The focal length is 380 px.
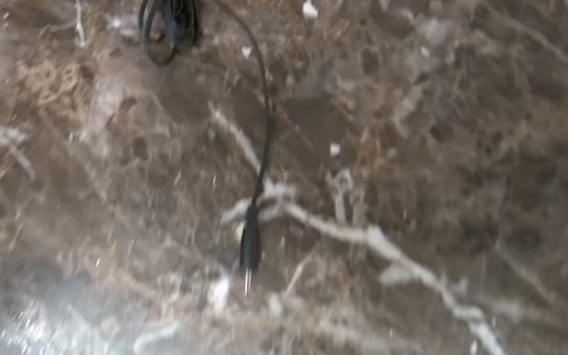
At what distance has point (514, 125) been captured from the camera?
0.176 metres

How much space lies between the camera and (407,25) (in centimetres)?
17.2

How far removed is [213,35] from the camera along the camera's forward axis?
0.165 m

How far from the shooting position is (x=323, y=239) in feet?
0.557

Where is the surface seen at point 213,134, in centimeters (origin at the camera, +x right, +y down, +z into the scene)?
(-3.3, -1.8, 16.6)

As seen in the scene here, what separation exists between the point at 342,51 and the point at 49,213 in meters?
0.148

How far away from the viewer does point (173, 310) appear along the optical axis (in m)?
0.165

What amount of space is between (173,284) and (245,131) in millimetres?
72

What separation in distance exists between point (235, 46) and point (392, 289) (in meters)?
0.118

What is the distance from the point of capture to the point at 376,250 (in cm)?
17.2

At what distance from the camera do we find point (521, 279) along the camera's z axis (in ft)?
0.579

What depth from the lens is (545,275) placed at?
17.7cm

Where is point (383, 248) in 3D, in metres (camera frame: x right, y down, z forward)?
(0.039, 0.028, 0.172)

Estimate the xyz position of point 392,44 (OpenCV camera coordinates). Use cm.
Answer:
(4.3, -5.2, 17.1)

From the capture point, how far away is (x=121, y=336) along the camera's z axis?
163 mm

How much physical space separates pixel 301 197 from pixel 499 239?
0.264 feet

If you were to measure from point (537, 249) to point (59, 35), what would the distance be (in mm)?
223

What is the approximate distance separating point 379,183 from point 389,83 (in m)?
0.040
